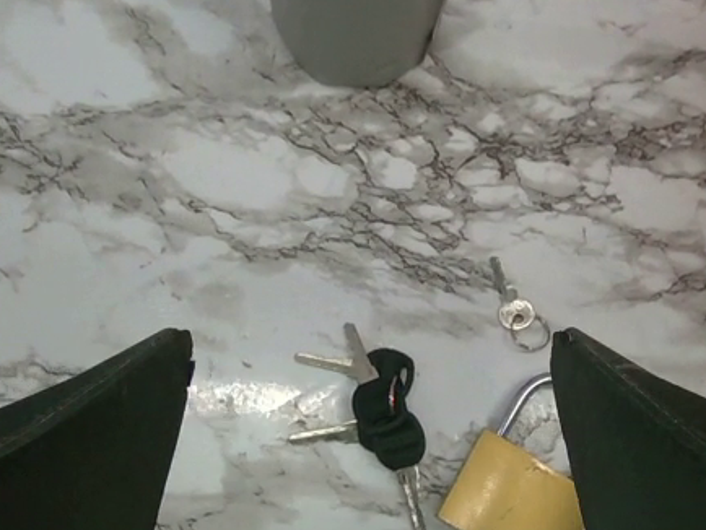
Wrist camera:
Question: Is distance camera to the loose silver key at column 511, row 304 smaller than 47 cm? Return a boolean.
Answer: true

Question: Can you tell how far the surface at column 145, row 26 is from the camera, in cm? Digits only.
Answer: 40.6

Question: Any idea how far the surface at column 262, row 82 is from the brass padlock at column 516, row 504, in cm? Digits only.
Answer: 28.1

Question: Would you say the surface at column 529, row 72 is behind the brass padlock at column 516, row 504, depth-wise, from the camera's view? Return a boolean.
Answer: true

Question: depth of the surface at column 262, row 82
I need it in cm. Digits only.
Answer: 39.5

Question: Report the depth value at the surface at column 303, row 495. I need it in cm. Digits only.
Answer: 32.3

